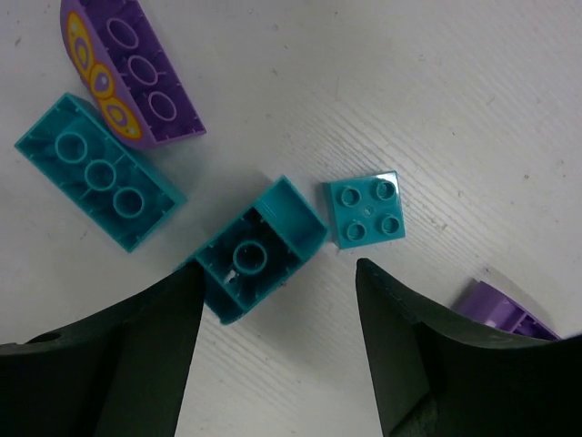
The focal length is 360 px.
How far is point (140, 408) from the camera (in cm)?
8.6
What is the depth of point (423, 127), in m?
0.18
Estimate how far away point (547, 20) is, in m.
0.18
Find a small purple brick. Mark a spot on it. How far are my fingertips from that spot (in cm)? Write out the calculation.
Where the fingertips would meet: at (280, 267), depth ≈ 14.9 cm
Small purple brick: at (124, 45), depth ≈ 14.0 cm
Ahead = object depth − fingertip depth = 14.0 − 14.9 = -0.9 cm
Right of the fingertips ≈ -6.1 cm
Down from the fingertips ≈ -8.8 cm
Total distance = √(ahead² + right² + down²) = √((-0.9)² + (-6.1)² + (-8.8)²) = 10.7 cm
